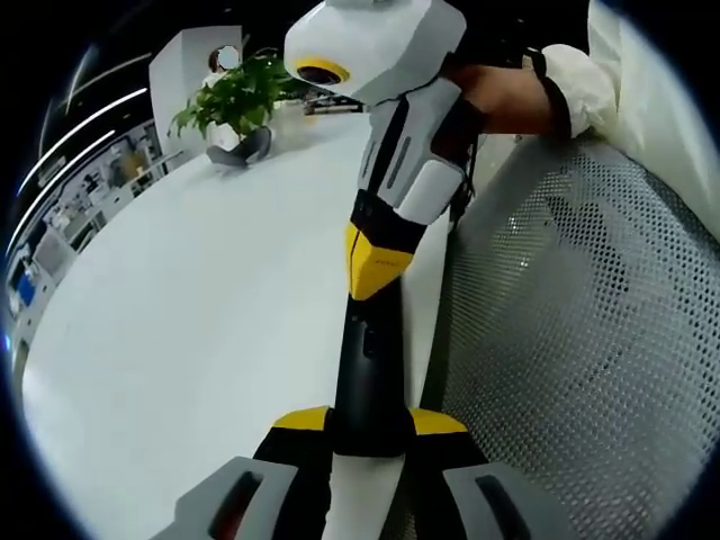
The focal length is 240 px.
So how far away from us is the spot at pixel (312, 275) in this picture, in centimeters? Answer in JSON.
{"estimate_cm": 20.1}
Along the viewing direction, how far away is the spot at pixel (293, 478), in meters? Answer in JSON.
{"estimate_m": 0.051}
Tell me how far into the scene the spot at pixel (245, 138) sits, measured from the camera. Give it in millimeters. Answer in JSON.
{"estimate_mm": 461}
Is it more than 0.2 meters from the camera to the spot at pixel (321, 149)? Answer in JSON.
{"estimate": true}
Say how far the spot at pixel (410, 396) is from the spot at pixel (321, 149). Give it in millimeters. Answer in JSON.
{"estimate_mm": 562}
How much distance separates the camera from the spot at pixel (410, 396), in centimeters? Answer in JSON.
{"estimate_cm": 12.7}
